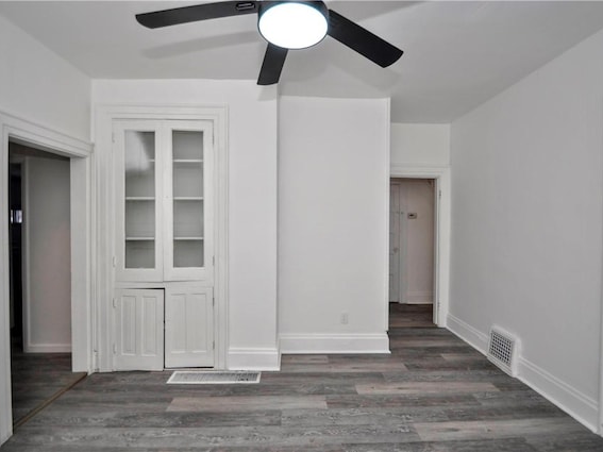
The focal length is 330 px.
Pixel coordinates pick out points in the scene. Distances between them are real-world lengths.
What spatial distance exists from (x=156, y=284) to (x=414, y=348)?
2.75 metres

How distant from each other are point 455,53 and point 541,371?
8.54 ft

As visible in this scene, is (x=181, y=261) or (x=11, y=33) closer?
(x=11, y=33)

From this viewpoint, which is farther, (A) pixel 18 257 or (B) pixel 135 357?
(A) pixel 18 257

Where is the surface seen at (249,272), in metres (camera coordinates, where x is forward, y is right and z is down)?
(3.09, -0.48, 0.44)

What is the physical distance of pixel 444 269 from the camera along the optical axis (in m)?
4.26

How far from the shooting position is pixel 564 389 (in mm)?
2412

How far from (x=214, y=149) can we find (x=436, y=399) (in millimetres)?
2818

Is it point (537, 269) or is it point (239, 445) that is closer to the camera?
point (239, 445)

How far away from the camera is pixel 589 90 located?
2222 millimetres

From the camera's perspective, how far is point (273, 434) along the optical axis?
7.09 ft

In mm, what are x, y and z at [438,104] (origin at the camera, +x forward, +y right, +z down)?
(3542, 1485, -1311)

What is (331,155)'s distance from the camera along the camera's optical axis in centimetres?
350

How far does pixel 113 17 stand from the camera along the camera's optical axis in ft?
6.88

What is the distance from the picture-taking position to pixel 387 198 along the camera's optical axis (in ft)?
11.4

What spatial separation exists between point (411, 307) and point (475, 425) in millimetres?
3208

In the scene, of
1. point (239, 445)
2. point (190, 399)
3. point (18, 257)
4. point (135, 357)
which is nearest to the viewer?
point (239, 445)

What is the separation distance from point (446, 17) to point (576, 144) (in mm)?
1318

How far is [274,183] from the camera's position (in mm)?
3060

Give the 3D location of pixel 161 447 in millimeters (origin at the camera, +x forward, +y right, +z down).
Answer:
(2057, -867, 1369)

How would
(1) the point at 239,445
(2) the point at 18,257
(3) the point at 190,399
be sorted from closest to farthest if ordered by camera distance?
(1) the point at 239,445 → (3) the point at 190,399 → (2) the point at 18,257

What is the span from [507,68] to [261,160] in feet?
7.26

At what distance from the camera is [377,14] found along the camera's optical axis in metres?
2.01
